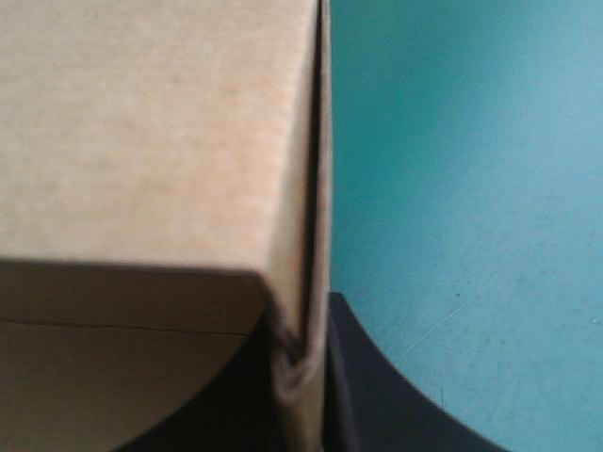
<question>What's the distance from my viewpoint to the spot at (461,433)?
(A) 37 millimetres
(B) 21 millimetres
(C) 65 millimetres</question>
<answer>C</answer>
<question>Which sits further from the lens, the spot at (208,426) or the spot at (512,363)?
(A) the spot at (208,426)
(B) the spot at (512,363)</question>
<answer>B</answer>
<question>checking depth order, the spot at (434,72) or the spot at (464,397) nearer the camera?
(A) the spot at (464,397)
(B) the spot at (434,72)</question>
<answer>A</answer>
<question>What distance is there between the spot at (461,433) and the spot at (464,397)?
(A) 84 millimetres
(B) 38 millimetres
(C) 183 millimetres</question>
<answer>C</answer>
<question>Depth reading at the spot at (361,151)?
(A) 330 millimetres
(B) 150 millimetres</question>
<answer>A</answer>
